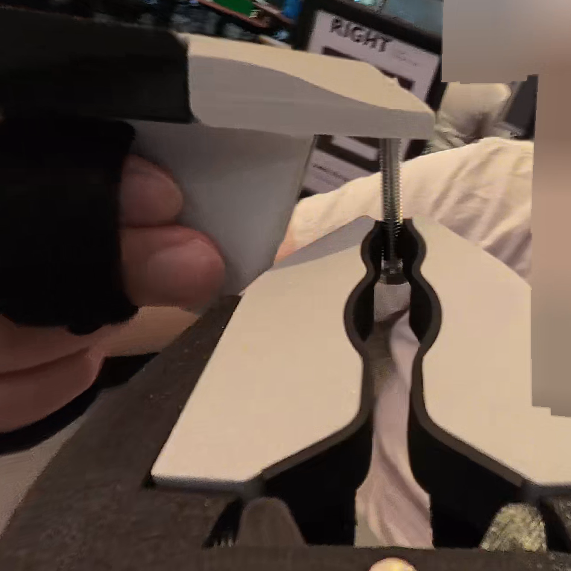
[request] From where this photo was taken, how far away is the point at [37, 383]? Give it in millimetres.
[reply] 137
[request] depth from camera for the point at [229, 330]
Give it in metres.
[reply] 0.093
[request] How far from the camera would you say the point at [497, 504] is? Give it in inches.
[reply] 2.5
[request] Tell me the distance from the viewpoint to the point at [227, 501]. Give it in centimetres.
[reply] 6.7
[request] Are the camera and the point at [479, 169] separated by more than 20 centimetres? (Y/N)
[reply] Y
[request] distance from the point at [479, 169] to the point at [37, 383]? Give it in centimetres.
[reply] 30.2
